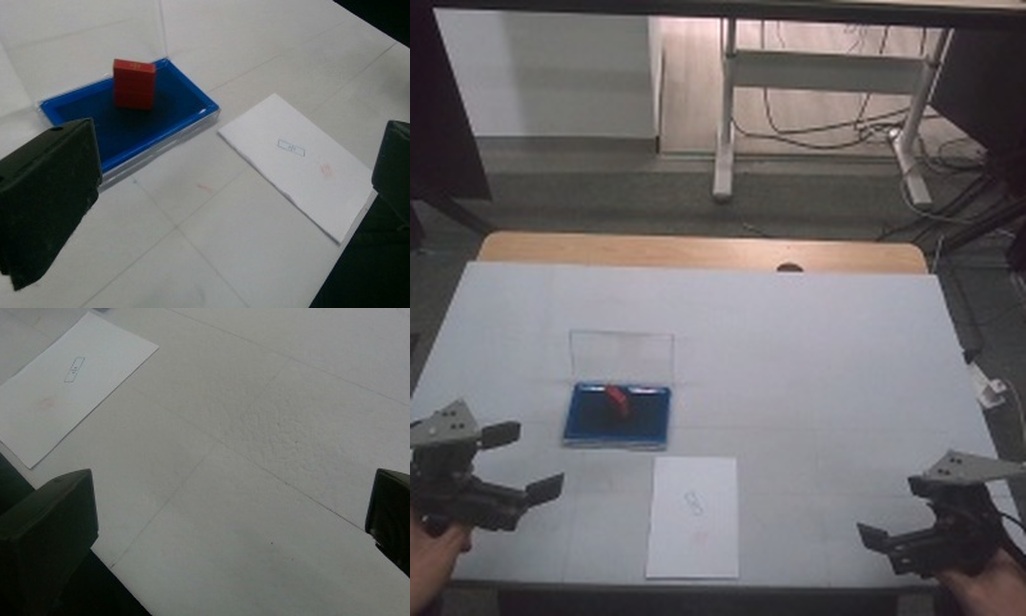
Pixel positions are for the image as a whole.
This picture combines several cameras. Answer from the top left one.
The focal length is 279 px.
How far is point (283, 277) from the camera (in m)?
0.207
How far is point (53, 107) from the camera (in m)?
0.225
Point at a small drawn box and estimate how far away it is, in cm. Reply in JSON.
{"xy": [290, 148], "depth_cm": 28.8}
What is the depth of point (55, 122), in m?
0.218
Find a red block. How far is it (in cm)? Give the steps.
Location: (133, 82)
Edge pixels: (114, 83), (154, 86)
Size in pixels = sqrt((154 - 114)**2 + (86 - 83)**2) = 40 px
True size ~ 3.2 cm
Depth = focal length * true size / size in pixels = 279 * 3.2 / 40 = 22.3 cm
